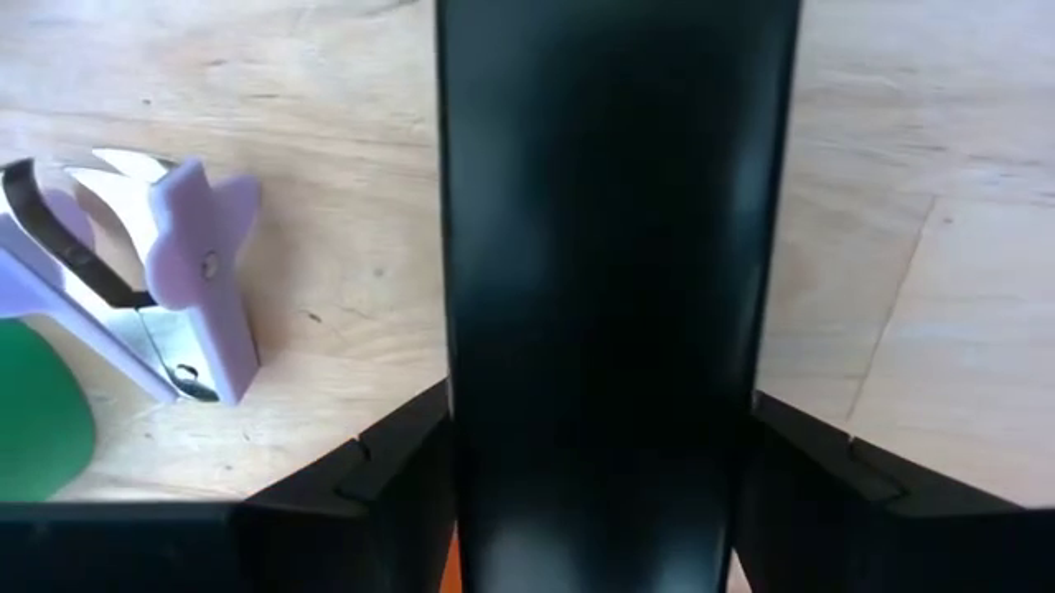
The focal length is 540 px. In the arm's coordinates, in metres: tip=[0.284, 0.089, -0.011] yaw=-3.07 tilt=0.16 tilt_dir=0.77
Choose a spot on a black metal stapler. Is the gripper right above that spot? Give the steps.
Black metal stapler: pixel (610, 247)
Spot straight below the gripper: (582, 390)
Error right in the picture ≈ 0.002 m
Error up in the picture ≈ 0.041 m
Picture right, in the arm's axes = (cos(yaw), sin(yaw)) = (cos(-3.07), sin(-3.07)) = (-0.997, -0.072)
Picture up, in the arm's axes = (-sin(yaw), cos(yaw)) = (0.072, -0.997)
Move = error right × picture right + error up × picture up = 0.002 × (-0.997, -0.072) + 0.041 × (0.072, -0.997) = (0.001, -0.041) m
Goal = tip + move = (0.284, 0.089) + (0.001, -0.041) = (0.285, 0.048) m
Distance to move = √(0.001² + (-0.041)²) = 0.041 m
Lined up (within 0.02 m)? 0.041 ≥ 0.02, so no
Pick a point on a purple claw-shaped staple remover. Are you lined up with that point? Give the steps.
Purple claw-shaped staple remover: pixel (173, 272)
Spot straight below the gripper: (582, 390)
Error right in the picture ≈ -0.068 m
Error up in the picture ≈ 0.030 m
Picture right, in the arm's axes = (cos(yaw), sin(yaw)) = (cos(-3.07), sin(-3.07)) = (-0.997, -0.072)
Picture up, in the arm's axes = (-sin(yaw), cos(yaw)) = (0.072, -0.997)
Move = error right × picture right + error up × picture up = -0.068 × (-0.997, -0.072) + 0.030 × (0.072, -0.997) = (0.070, -0.025) m
Goal = tip + move = (0.284, 0.089) + (0.070, -0.025) = (0.354, 0.064) m
Distance to move = √(0.070² + (-0.025)²) = 0.074 m
Lined up (within 0.02 m)? 0.074 ≥ 0.02, so no
